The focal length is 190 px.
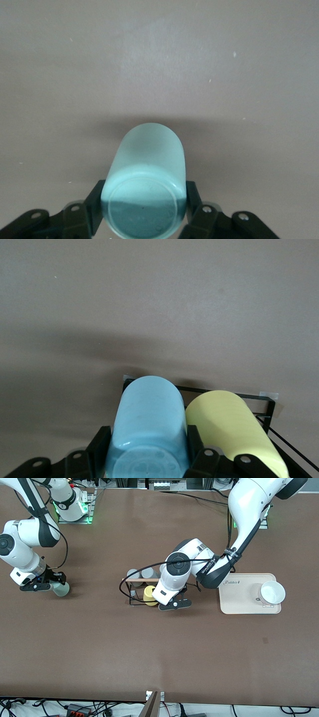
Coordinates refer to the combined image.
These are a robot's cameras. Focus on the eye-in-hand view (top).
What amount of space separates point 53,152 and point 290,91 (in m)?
0.31

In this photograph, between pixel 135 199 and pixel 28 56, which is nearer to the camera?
pixel 135 199

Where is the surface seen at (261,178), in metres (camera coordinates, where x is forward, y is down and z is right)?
(0.250, 0.076, 0.131)

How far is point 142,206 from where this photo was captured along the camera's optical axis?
0.12m

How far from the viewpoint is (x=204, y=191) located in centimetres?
25.4

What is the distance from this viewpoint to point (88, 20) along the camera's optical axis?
0.739 feet

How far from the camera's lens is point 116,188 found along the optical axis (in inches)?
4.70

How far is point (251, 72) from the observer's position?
0.755 ft

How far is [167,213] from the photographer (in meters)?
0.12

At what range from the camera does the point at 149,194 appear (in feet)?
0.39

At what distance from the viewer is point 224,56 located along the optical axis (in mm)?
228

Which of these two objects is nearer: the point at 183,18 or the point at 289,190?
the point at 183,18

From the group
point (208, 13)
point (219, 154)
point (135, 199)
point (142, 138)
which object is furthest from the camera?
point (219, 154)

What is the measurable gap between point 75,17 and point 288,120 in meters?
0.29

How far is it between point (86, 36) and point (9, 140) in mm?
169

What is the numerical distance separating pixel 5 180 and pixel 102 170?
13.4 cm

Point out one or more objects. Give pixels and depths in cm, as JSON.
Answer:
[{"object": "mint green cup", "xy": [147, 169], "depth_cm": 11.8}]

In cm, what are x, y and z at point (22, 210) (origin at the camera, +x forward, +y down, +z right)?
(26.4, 12.5, -19.1)
